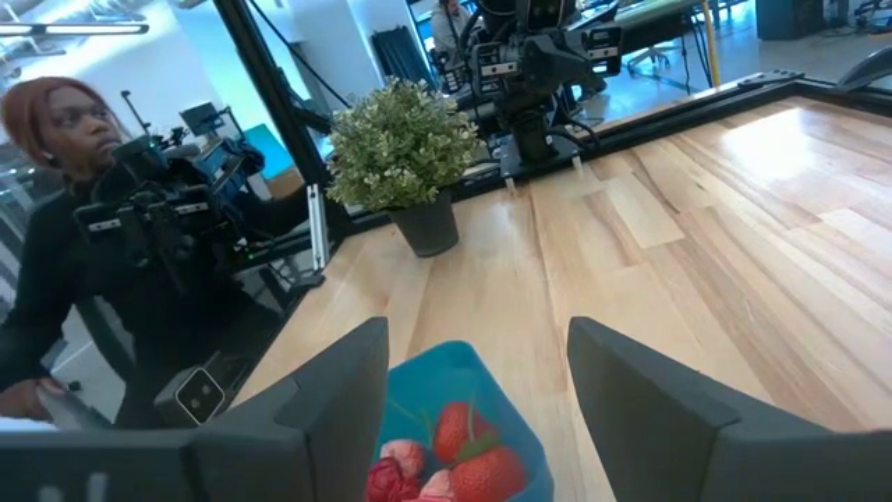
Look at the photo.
Aiming the tool tip at the shallow teal-blue plastic tupperware at (443, 377) without moving forward requires 1 cm to the left and 12 cm down.
